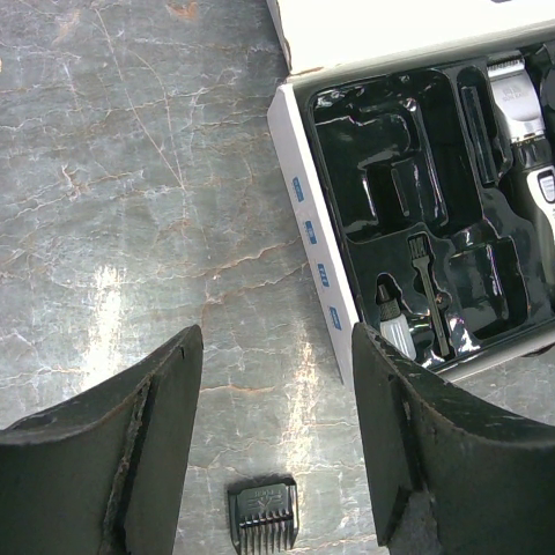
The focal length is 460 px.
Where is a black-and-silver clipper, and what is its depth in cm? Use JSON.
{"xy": [535, 199], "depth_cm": 31.4}
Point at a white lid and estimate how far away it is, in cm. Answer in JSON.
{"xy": [325, 34], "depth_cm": 26.4}
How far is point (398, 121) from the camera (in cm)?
33.2
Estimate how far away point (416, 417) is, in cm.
8.1
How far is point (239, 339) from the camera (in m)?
0.321
